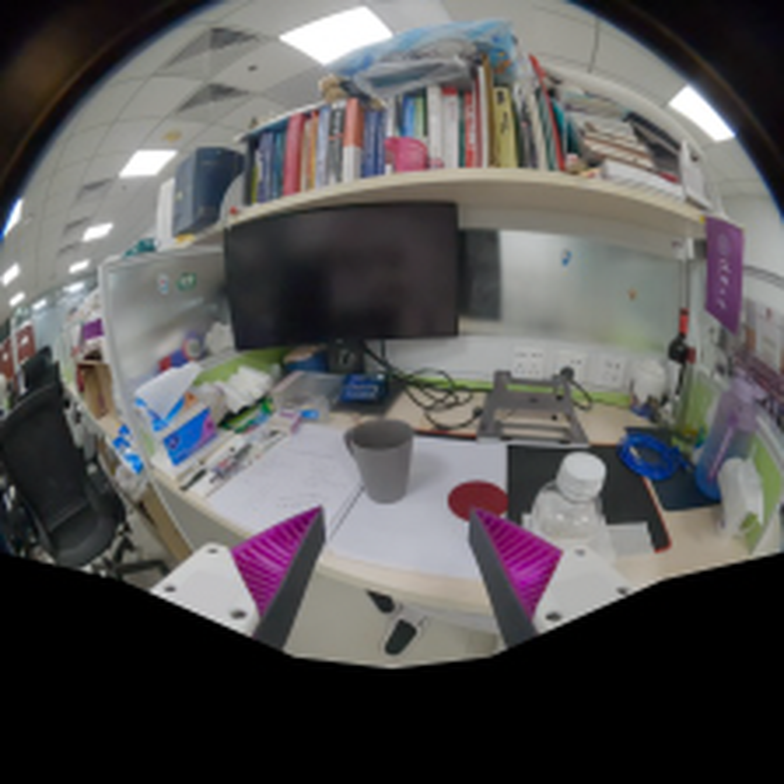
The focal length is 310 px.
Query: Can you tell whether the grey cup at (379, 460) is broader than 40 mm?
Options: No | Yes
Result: Yes
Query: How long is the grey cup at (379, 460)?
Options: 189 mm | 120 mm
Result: 120 mm
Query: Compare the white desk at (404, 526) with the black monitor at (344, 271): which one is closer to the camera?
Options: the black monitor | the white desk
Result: the white desk
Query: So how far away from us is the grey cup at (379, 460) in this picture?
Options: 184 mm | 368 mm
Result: 368 mm
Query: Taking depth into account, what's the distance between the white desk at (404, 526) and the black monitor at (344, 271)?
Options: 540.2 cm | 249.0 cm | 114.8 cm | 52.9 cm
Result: 52.9 cm
